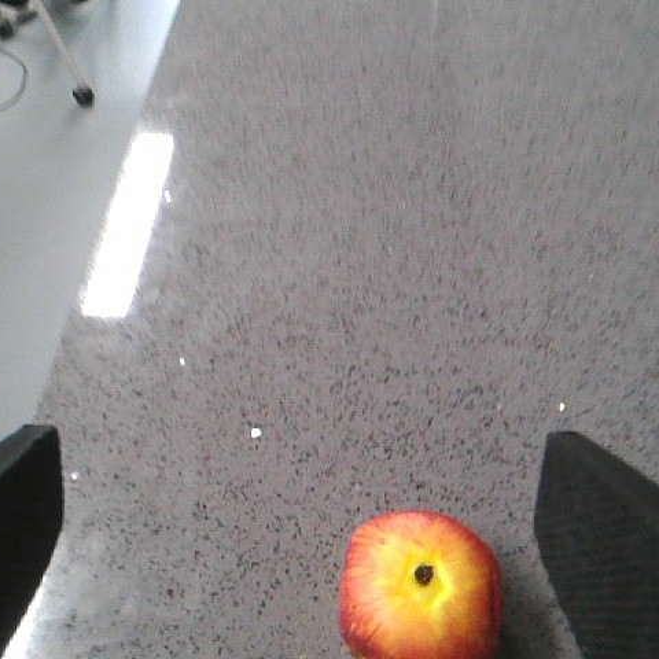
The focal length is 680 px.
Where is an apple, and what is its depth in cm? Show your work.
Position in the image: (422, 591)
Edge pixels: (341, 584), (500, 584)
Size in the image = 500 - 341 = 159 px
True size ≈ 6.2 cm
Distance = focal length * true size / size in the image = 680 * 6.2 / 159 = 26.5 cm
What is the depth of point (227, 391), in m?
0.390
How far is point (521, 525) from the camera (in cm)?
33.4
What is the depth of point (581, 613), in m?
0.100
